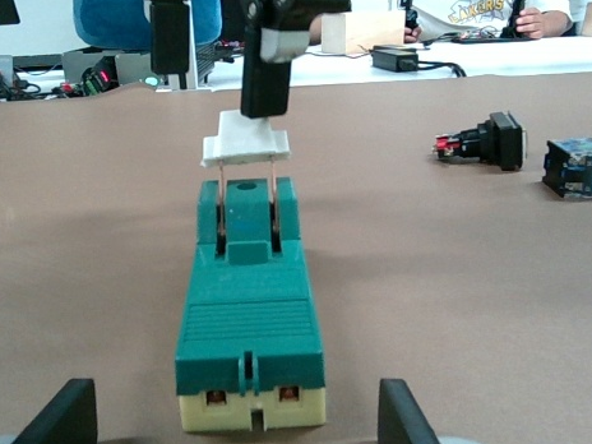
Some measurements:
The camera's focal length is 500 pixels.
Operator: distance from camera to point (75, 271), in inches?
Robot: 9.4 in
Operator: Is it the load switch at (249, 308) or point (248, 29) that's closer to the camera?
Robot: The load switch at (249, 308)
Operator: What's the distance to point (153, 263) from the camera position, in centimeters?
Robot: 24.6 cm
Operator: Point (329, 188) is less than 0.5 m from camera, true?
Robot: Yes
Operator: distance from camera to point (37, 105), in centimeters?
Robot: 65.2 cm
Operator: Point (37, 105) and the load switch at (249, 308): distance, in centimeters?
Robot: 62.8 cm
